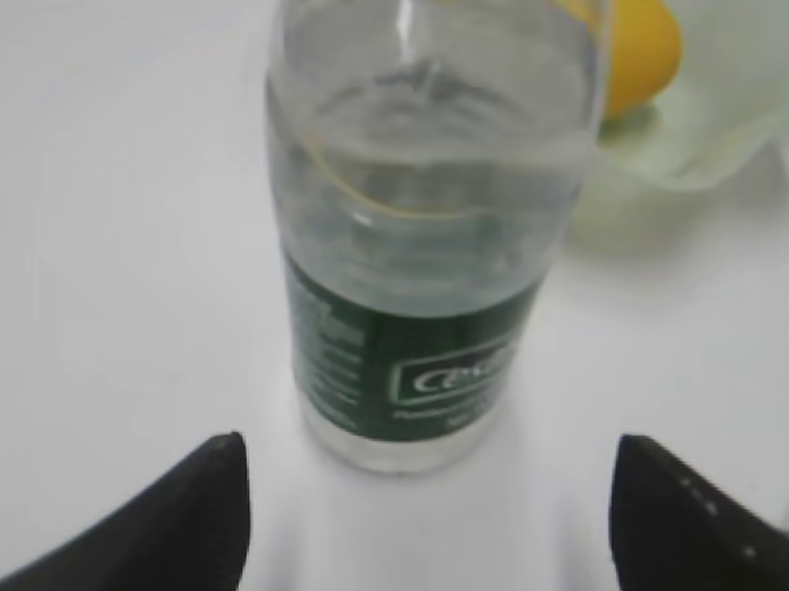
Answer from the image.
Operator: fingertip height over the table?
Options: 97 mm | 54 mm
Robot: 54 mm
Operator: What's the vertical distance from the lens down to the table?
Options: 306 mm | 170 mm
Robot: 170 mm
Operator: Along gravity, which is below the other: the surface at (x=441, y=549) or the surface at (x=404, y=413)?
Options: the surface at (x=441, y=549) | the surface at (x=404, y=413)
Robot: the surface at (x=441, y=549)
